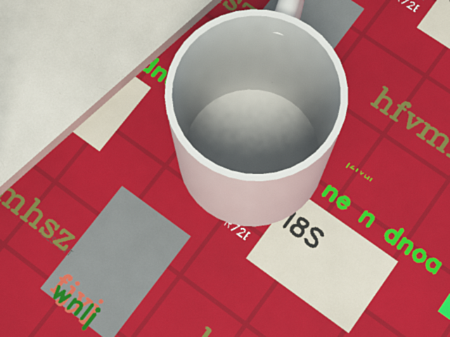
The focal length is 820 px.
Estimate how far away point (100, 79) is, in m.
0.448
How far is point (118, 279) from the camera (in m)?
0.429
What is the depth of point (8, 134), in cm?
44.0
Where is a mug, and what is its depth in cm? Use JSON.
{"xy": [255, 112], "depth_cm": 44.8}
